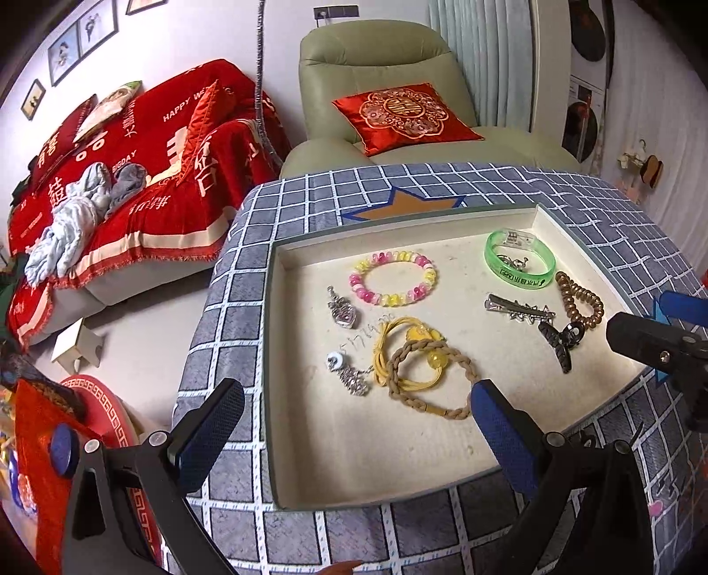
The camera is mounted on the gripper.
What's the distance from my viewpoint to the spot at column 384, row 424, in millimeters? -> ~152 mm.
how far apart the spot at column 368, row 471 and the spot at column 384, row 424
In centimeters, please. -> ~3.1 cm.
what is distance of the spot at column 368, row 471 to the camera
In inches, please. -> ~5.3 in.
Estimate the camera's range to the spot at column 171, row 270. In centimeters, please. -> ~87.2 cm.
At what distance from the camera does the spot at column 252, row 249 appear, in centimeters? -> ~28.2 cm.
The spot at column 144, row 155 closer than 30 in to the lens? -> No.
